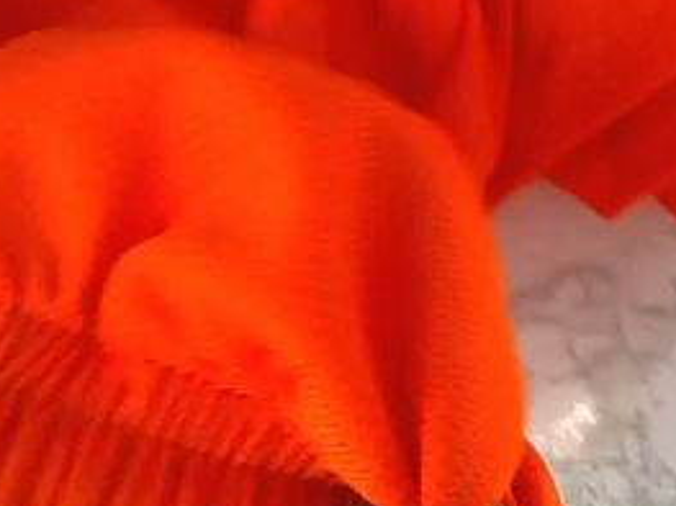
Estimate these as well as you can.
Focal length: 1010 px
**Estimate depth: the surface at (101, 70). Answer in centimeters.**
The surface at (101, 70) sits about 17.0 cm away.

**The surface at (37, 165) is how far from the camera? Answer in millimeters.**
It's roughly 172 mm from the lens.

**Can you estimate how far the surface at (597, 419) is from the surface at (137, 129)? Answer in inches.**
About 5.4 in.

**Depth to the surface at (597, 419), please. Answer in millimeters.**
It's 245 mm away.

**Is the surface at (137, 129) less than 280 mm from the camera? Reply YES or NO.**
YES

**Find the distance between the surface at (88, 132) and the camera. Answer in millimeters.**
It's roughly 169 mm from the lens.

